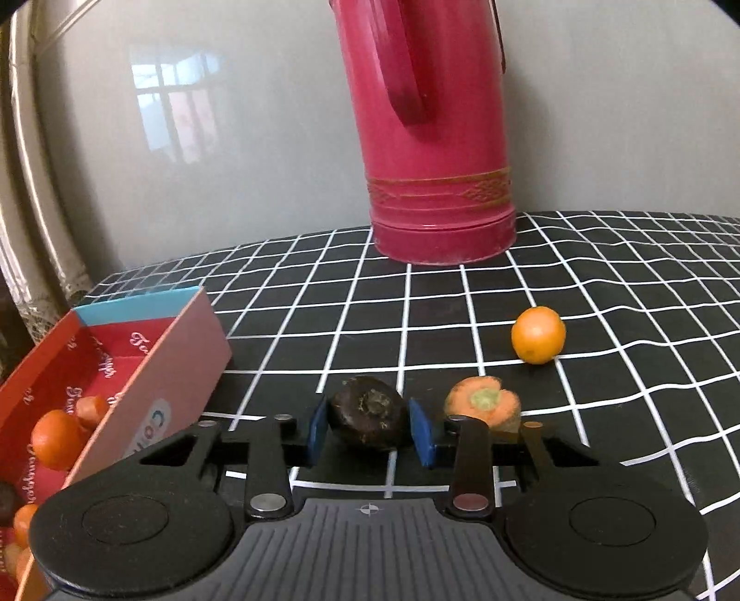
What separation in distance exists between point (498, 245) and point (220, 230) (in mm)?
377

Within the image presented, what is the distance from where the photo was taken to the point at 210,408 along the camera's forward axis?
19.3 cm

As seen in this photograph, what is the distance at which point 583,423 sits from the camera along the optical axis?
14.0 cm

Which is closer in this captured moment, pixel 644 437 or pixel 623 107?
pixel 644 437

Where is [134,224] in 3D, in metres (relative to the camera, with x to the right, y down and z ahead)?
(-0.396, -0.161, 0.463)

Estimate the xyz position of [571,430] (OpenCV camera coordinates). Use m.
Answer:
(0.096, 0.052, 0.139)

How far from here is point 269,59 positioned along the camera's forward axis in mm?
320

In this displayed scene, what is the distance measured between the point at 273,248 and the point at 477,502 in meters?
0.39

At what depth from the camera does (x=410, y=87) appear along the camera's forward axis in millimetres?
192

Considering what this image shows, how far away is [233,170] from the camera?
0.41m

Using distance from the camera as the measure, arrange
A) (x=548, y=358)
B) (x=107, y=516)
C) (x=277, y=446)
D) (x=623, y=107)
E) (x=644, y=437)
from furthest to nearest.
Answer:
1. (x=623, y=107)
2. (x=548, y=358)
3. (x=644, y=437)
4. (x=277, y=446)
5. (x=107, y=516)

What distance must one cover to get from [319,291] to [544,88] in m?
0.35

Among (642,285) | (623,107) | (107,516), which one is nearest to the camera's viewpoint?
(107,516)

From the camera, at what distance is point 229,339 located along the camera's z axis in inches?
10.00

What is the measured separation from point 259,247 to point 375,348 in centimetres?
26.8

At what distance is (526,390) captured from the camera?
166 mm

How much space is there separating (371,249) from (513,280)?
0.486 ft

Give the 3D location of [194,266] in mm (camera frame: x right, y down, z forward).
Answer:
(-232, -71, 408)

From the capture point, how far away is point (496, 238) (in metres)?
0.29

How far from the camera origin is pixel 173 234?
46.6 centimetres

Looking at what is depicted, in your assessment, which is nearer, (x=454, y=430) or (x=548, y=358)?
(x=454, y=430)

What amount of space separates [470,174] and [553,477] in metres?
0.25
